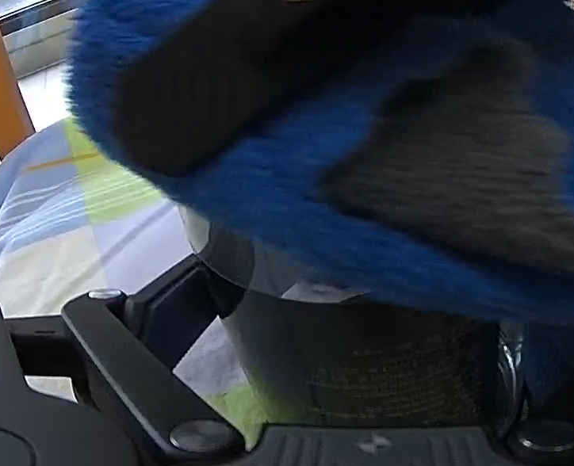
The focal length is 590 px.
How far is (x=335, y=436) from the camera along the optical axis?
0.219 feet

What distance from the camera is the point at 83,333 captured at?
0.094m

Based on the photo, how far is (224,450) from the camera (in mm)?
66

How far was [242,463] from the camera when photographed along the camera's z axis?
6.3 centimetres

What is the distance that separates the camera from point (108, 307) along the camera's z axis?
0.111 m

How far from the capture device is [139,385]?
0.080 metres

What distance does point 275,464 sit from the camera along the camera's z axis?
0.062 metres

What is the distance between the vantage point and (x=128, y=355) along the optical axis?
8.9 cm

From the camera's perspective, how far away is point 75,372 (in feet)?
0.339
